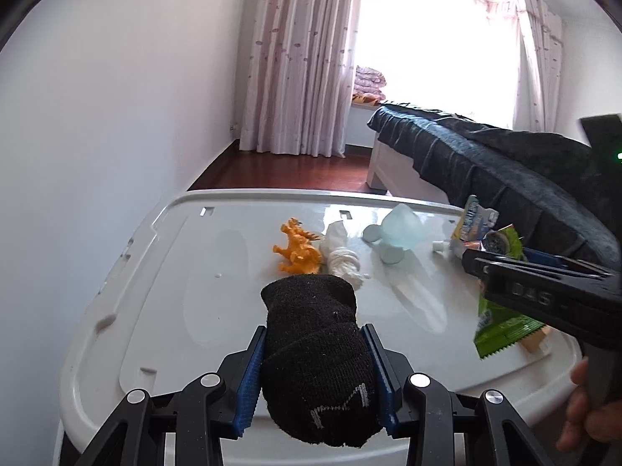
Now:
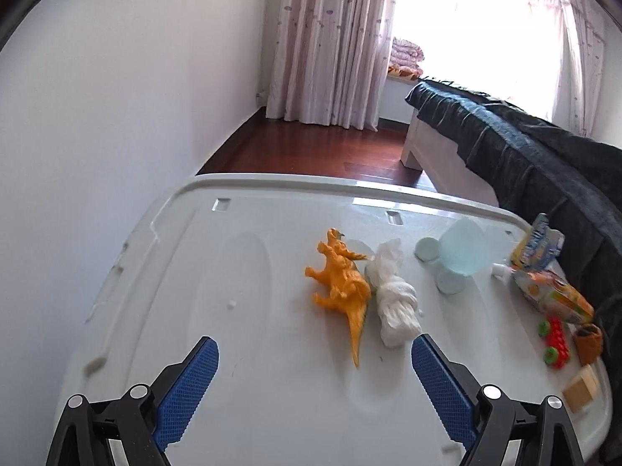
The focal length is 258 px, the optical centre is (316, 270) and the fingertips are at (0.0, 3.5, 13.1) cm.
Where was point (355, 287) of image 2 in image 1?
[309, 253]
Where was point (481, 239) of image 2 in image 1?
[414, 218]
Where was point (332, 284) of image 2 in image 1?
[292, 252]
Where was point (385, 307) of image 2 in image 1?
[334, 267]
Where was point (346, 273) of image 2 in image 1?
[302, 245]
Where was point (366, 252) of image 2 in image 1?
[319, 234]
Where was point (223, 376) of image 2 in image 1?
[210, 322]
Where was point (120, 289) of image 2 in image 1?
[128, 270]
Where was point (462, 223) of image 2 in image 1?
[397, 208]
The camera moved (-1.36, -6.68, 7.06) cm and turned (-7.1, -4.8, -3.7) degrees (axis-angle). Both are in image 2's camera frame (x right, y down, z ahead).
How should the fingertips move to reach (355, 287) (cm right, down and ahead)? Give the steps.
Match in image 1: (309, 253)
Lens distortion: small
Without the rotation = (309, 253) rotated by (7.1, 4.8, 3.7) degrees = (333, 221)
Parallax in y = 221 - 287 = -66 px
Pixels from centre = 221 - 270 = -49 px
Depth = (focal length · move down - pixels from centre · move ahead) / parallax = (258 · (-6.68) - (-49) · 7.06) / (-66) = (-1723.44 - (-345.94)) / (-66) = -1377.5 / (-66) = 20.9 cm
Right of the camera = (x - centre x) · depth / focal length = (355 - 316) · 20.9 / 258 = 3.2 cm
Down from the camera = (y - centre y) · depth / focal length = (287 - 270) · 20.9 / 258 = 1.4 cm
From the fingertips = (right, down, depth) - fingertips = (3.2, 1.4, 20.9) - (0.0, 3.5, 13.1) = (3.2, -2.1, 7.8) cm
Between the fingers? no
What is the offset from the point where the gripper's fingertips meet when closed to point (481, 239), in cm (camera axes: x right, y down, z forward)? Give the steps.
Match in image 1: (414, 218)
Lens distortion: noticeable, but triangulation still works here
Without the rotation = (414, 218) rotated by (7.1, 4.8, 3.7) degrees = (448, 189)
Parallax in y = 189 - 239 = -50 px
Pixels from centre = 189 - 270 = -81 px
Depth = (focal length · move down - pixels from centre · move ahead) / parallax = (258 · (-6.68) - (-81) · 7.06) / (-50) = (-1723.44 - (-571.86)) / (-50) = -1151.58 / (-50) = 23.0 cm
Right of the camera ≈ 17.3 cm
Down from the camera ≈ -3.3 cm
From the fingertips = (right, down, depth) - fingertips = (17.3, -3.3, 23.0) - (0.0, 3.5, 13.1) = (17.3, -6.8, 9.9) cm
Between the fingers? no
